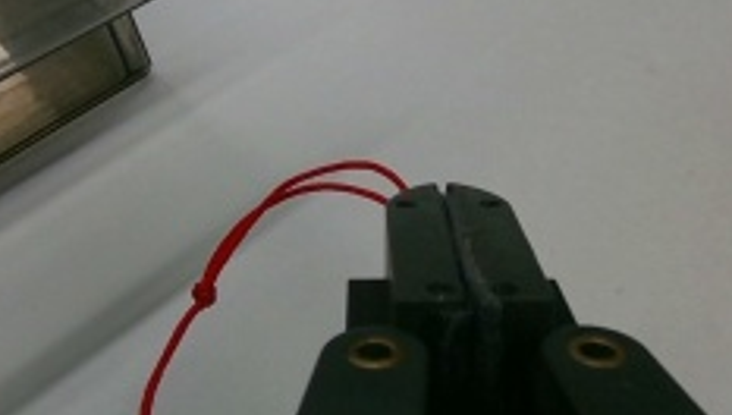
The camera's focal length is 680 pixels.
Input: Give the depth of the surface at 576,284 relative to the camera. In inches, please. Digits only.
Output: 7.6
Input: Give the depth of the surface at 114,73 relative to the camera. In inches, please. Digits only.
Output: 9.4
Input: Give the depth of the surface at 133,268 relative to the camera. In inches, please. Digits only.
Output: 8.0
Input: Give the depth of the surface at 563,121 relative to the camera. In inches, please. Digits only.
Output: 9.0
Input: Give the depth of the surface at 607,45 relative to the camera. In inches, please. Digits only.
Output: 9.9
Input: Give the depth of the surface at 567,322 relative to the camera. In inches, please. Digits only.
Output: 3.2
